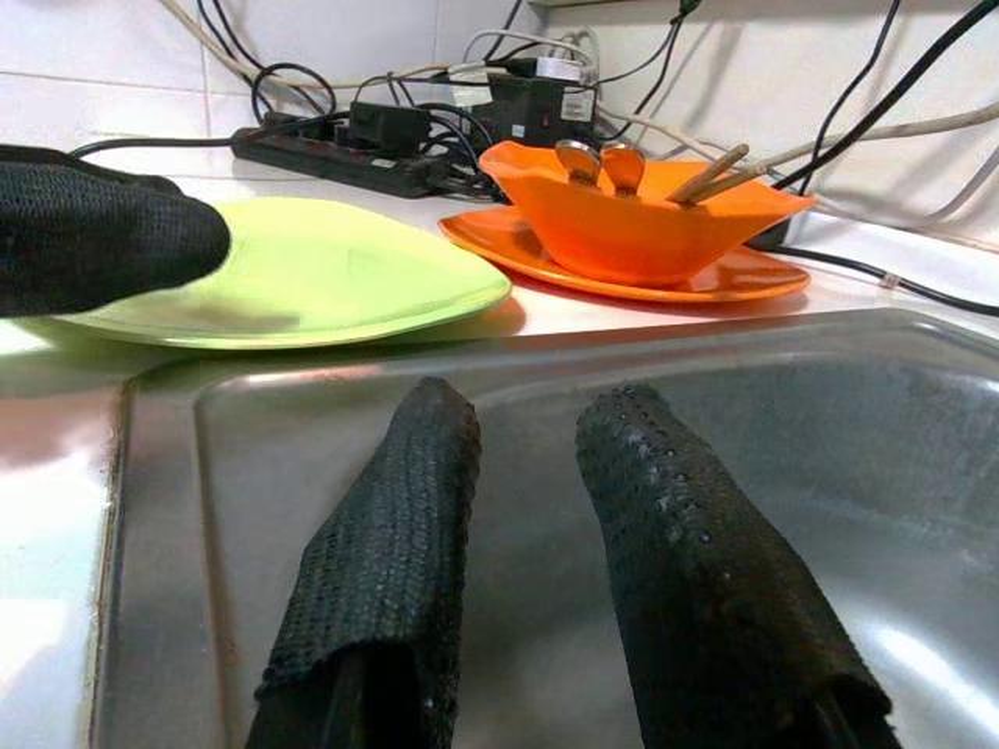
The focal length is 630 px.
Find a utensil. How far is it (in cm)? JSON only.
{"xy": [622, 159], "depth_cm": 30.3}
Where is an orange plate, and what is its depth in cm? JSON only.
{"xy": [497, 234], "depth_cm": 41.5}
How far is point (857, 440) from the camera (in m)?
0.32
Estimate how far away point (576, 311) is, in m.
0.32
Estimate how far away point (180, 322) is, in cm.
23.2
